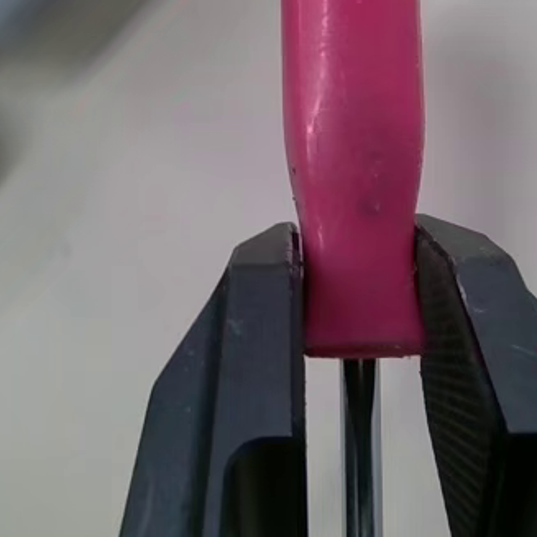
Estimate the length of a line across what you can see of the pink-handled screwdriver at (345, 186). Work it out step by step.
Actual size ≈ 1.7 cm
Endpoints: (292, 188), (417, 184)
Size in the image = √((417 - 292)² + (188 - 184)²) = 125 px
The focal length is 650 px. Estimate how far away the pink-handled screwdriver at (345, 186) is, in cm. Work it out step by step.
Depth = focal length × actual size / size in the image = 650 × 1.7 / 125 = 8.8 cm
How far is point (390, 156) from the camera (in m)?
0.089
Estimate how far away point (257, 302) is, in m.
0.072
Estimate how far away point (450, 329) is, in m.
0.073
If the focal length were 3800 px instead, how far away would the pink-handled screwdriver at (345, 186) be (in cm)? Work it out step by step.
Depth = focal length × actual size / size in the image = 3800 × 1.7 / 125 = 51.7 cm
